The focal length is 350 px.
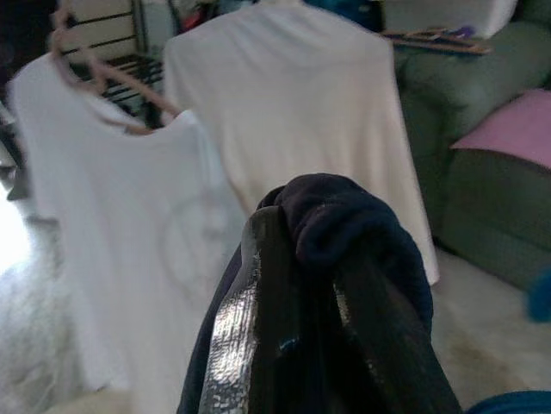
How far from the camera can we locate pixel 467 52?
0.841m

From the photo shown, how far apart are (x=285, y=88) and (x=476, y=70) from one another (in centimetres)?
52.5

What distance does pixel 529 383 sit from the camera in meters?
0.822

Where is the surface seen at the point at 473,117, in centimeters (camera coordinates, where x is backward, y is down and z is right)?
(-85.4, -22.5, 48.7)

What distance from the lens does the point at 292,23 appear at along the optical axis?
60.3cm

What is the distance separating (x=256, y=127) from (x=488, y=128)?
0.594m

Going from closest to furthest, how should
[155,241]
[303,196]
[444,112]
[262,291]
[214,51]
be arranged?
[262,291], [303,196], [155,241], [214,51], [444,112]

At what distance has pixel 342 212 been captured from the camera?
7.2cm

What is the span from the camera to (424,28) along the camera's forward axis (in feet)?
3.348

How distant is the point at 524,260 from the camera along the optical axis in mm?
891

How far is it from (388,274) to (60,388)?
1050 millimetres

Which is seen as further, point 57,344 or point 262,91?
point 57,344

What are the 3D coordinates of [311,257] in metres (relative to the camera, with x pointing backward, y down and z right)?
(-0.067, 0.010, 0.006)

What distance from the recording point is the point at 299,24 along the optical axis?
1.986 ft

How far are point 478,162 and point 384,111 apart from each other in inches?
12.90

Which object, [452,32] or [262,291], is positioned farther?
[452,32]

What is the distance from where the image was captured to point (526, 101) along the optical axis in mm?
919

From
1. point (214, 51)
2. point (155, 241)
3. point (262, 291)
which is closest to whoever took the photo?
point (262, 291)

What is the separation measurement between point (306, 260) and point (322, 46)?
0.641 m

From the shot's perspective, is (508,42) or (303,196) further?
(508,42)

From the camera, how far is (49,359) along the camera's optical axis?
0.903 metres

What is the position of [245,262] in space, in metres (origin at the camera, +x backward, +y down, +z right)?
(-0.070, 0.011, -0.007)

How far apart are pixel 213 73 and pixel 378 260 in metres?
0.630
